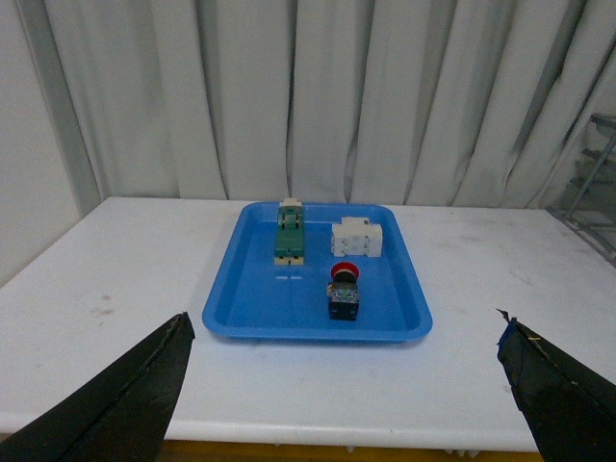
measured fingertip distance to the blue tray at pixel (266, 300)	41cm.
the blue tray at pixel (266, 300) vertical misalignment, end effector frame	Down: 26cm.
